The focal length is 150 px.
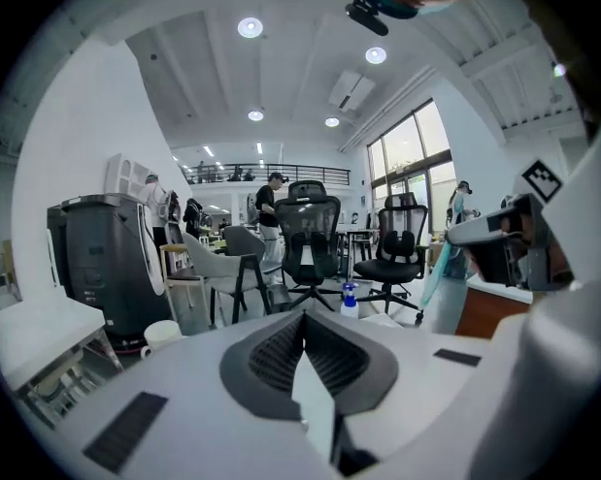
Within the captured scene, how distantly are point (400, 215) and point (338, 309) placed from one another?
1.125 metres

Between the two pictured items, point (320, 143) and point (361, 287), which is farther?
point (320, 143)

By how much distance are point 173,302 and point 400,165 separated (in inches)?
246.74

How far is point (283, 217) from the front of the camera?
116.1cm

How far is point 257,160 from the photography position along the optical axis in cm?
589.6

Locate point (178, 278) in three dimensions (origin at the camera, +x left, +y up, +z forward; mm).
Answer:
(976, -314, 954)

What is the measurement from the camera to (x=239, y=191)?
5594 mm

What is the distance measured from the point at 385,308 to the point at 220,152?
7.368m

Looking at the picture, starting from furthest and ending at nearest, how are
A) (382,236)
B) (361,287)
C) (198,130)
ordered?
1. (198,130)
2. (361,287)
3. (382,236)

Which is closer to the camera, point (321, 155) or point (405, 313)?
point (405, 313)

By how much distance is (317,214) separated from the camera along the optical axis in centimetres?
109.6

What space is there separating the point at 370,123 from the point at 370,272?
18.948ft

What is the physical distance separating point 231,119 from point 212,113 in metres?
0.843

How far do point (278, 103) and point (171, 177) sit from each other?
4842mm

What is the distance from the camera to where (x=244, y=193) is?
5.659 meters

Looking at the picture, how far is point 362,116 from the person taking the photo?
14.265 feet

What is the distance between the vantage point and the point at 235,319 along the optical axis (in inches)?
30.63

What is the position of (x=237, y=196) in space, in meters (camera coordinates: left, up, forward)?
(2.578, 1.784, 5.584)

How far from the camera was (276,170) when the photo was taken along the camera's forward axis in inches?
234.48

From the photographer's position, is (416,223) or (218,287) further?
(416,223)

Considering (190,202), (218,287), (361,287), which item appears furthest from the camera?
(190,202)

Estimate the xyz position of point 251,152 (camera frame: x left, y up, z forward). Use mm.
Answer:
(2118, 3814, 5657)

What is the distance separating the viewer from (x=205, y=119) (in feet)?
13.764
